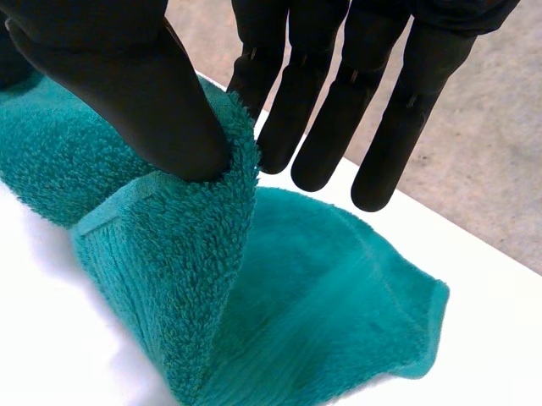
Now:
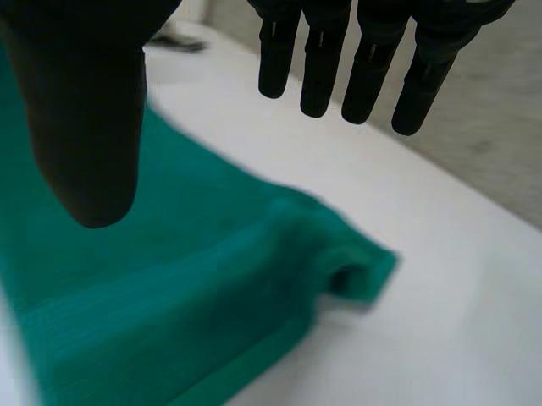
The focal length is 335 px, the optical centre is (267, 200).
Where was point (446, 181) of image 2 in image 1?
[405, 195]
